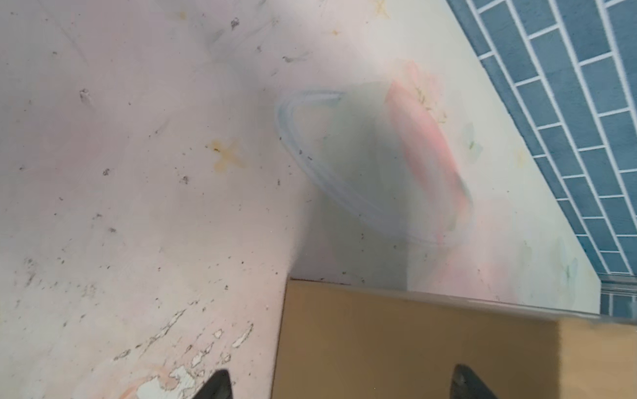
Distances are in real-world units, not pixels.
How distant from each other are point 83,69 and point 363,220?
0.678 feet

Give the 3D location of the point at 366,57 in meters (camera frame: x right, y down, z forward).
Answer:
(0.045, -0.123, 0.302)

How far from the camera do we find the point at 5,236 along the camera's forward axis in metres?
0.153

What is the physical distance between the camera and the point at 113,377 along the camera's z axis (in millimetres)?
171

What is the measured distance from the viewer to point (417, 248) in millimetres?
321

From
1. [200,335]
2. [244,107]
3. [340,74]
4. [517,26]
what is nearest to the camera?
[200,335]

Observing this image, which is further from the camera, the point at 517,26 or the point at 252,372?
the point at 517,26

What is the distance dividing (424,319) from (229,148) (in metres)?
0.151

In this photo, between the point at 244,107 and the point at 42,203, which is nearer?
the point at 42,203

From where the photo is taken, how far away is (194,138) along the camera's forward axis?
0.203 meters

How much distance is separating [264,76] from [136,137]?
9.3 cm

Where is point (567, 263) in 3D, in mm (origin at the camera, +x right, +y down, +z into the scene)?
(470, 112, 589)

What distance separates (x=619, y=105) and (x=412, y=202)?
1.221 ft

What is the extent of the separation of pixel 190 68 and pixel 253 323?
15.3 centimetres

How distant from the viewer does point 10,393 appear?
0.492 ft

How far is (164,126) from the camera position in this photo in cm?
19.4

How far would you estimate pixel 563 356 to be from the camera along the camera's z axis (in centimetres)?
9.6

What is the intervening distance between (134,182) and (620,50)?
1.778 ft

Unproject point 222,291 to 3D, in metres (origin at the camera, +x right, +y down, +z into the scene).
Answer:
(-0.057, 0.052, 0.205)

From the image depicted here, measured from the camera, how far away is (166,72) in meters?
0.197

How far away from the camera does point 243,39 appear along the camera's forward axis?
0.749 ft

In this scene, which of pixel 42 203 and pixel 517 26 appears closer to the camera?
pixel 42 203

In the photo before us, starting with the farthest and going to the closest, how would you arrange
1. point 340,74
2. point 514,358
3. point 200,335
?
point 340,74 → point 200,335 → point 514,358
